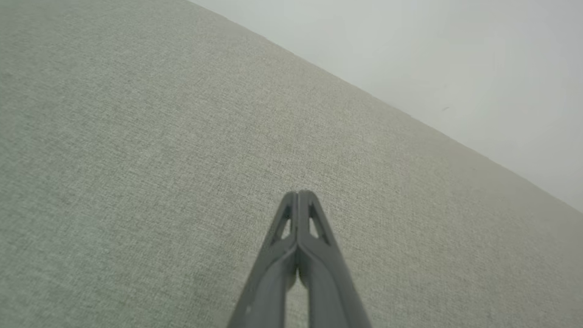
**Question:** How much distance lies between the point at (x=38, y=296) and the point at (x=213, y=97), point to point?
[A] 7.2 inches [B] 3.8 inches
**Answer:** A

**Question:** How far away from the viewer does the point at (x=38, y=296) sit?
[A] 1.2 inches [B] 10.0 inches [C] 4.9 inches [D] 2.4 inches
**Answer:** C

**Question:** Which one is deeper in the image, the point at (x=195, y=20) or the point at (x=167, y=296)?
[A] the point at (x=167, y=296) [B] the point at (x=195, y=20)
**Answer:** B

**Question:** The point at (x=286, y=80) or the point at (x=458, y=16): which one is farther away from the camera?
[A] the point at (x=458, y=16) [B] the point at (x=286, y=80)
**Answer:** A

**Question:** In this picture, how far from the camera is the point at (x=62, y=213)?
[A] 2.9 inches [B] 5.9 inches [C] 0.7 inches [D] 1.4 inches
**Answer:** B

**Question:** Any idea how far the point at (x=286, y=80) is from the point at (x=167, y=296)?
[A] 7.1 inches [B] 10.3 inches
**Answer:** B

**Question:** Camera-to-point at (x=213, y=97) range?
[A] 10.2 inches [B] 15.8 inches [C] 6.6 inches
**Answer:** A

